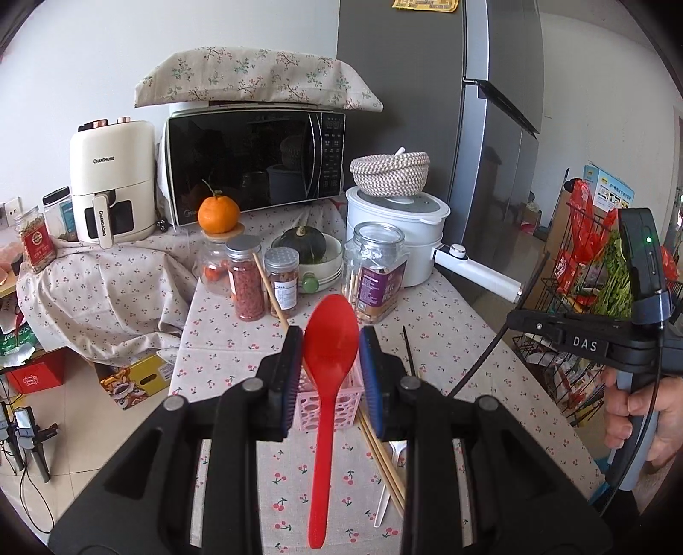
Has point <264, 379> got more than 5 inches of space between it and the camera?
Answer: No.
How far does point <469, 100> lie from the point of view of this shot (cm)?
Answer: 48.1
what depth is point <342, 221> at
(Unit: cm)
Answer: 80.7
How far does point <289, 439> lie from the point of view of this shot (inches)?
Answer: 10.8
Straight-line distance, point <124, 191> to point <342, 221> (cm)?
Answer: 62.0
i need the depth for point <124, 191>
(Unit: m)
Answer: 0.427
